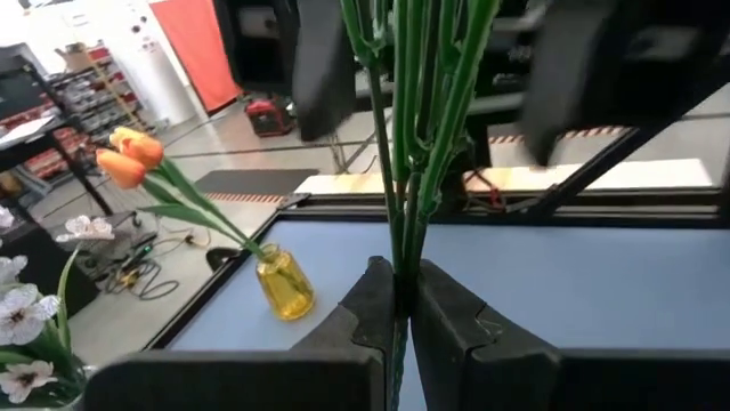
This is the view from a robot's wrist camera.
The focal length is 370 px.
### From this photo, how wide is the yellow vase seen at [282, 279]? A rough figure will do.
Around 6 centimetres

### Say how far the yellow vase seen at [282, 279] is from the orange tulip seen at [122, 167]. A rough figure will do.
Around 24 centimetres

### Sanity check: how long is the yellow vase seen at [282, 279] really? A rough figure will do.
Around 11 centimetres

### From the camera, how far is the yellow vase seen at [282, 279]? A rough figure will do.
Around 51 centimetres

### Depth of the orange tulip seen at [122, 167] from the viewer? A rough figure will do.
Around 36 centimetres

